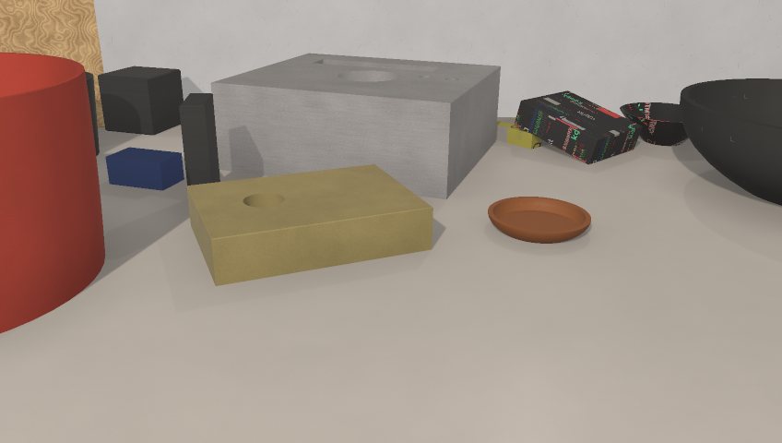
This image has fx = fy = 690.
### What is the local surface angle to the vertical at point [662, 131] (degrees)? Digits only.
41

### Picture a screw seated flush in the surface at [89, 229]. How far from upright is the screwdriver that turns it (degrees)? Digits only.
87

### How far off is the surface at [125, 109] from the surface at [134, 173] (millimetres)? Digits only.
164

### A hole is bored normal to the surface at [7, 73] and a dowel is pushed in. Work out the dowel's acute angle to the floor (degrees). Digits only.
0

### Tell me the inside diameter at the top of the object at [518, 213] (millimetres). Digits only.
58

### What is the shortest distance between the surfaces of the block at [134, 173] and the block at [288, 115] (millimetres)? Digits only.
32

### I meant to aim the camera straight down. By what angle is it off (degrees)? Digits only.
68

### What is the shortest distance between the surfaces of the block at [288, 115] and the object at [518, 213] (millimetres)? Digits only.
43

